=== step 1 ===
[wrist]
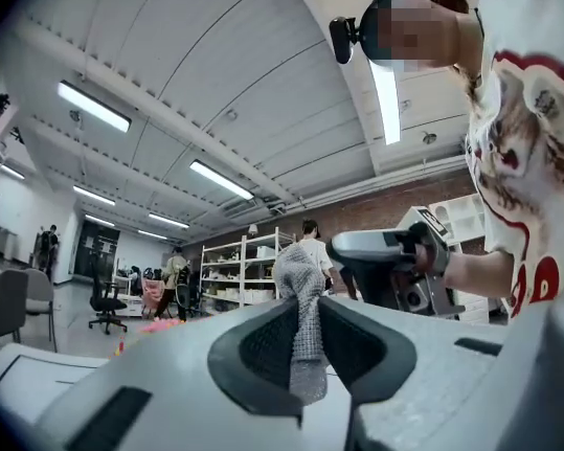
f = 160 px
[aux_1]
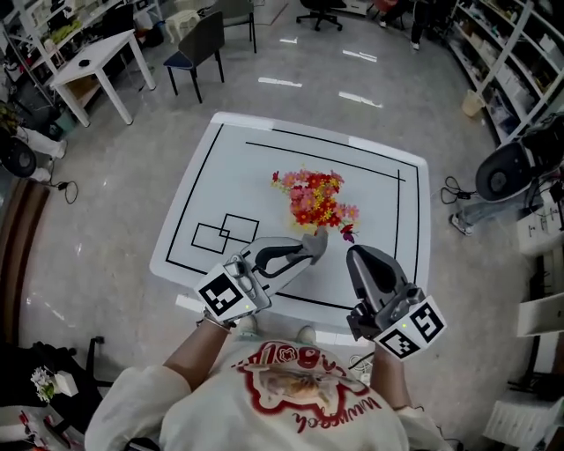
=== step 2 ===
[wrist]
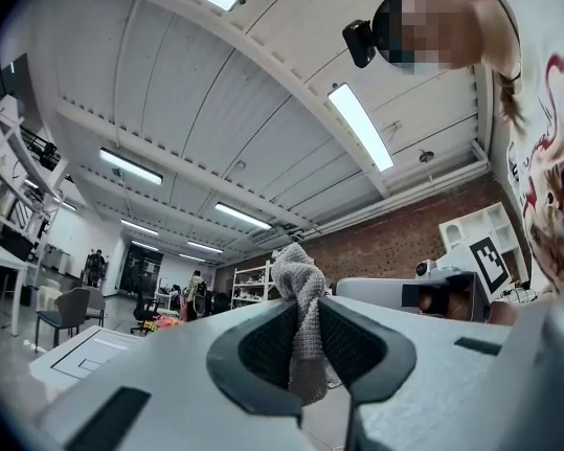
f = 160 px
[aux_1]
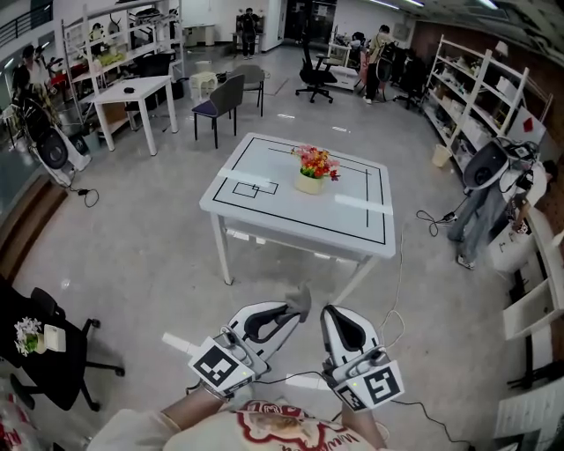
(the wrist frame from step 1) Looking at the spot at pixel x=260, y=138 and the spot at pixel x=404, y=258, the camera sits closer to the spot at pixel x=404, y=258.
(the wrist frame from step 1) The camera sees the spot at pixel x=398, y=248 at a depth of 0.5 feet.
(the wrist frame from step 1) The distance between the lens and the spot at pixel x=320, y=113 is 5.6 feet.
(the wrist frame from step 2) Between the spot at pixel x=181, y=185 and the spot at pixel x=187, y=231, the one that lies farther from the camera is the spot at pixel x=187, y=231.
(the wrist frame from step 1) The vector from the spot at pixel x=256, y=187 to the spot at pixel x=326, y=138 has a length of 5.9 feet.
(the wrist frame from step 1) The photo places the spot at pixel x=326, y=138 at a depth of 6.9 feet.
